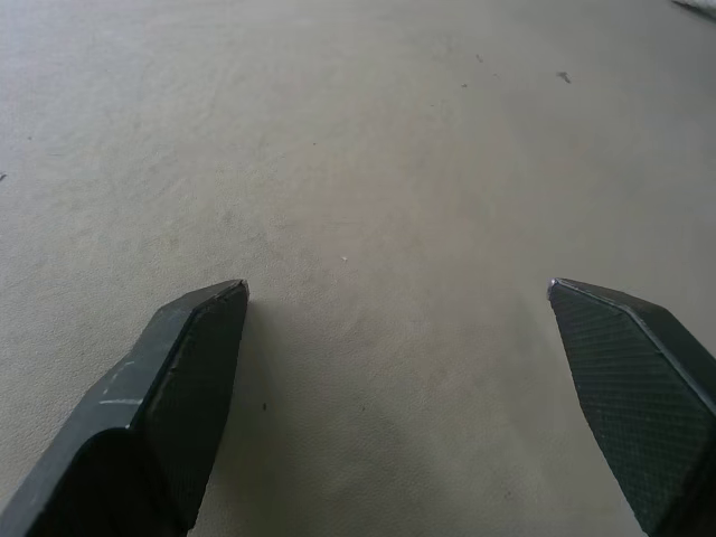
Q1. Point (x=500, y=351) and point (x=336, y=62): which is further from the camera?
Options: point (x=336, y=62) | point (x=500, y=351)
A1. point (x=336, y=62)

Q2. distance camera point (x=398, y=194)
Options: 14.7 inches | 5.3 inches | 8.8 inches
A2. 5.3 inches

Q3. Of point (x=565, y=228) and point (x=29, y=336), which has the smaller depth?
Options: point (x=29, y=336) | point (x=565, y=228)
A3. point (x=29, y=336)

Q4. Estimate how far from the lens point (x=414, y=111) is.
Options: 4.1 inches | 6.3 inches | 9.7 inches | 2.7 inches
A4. 6.3 inches

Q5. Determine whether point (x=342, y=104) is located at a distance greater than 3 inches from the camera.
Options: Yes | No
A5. Yes

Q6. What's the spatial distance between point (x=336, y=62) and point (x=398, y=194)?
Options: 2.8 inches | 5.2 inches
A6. 2.8 inches

